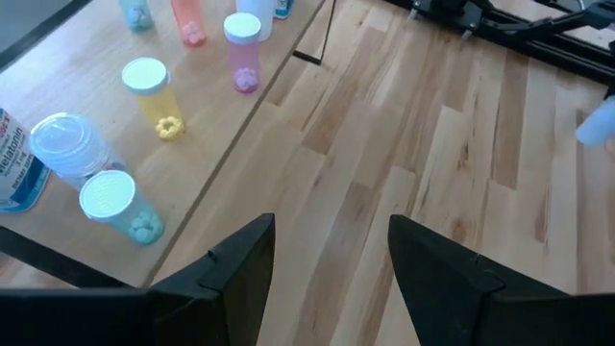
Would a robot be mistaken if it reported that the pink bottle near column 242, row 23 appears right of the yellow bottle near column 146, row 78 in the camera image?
no

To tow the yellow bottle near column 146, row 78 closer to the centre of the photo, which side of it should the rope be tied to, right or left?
right

